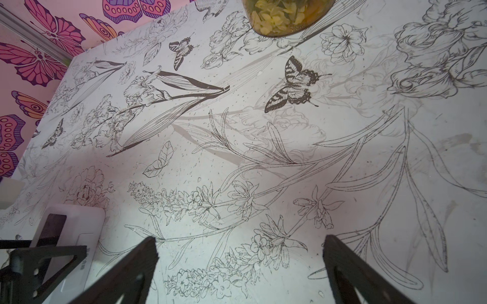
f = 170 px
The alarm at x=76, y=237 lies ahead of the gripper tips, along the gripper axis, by 10 centimeters.
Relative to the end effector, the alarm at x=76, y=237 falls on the left.
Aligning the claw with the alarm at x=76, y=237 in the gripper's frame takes 23 centimeters left and 13 centimeters down.
